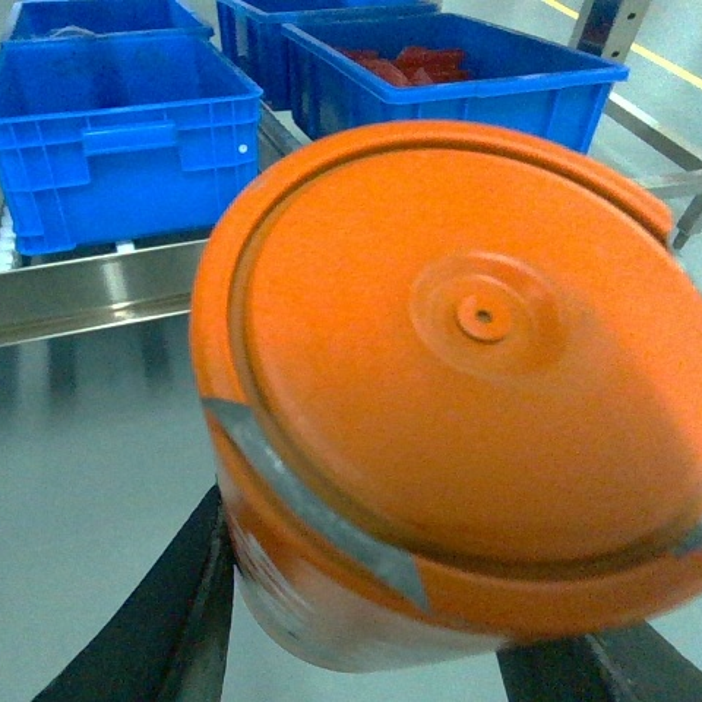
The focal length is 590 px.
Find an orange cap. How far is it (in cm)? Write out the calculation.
Position in the image: (477, 351)
Edge pixels: (382, 537), (569, 151)
Size in the image = sqrt((569 - 382)^2 + (537 - 151)^2) = 429 px
True size ≈ 4.9 cm
Depth = focal length * true size / size in the image = 590 * 4.9 / 429 = 6.7 cm
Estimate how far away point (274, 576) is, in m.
0.076
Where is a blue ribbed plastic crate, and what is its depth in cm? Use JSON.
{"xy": [536, 87], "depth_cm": 73.1}
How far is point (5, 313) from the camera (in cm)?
68.0
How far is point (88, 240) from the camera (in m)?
0.720
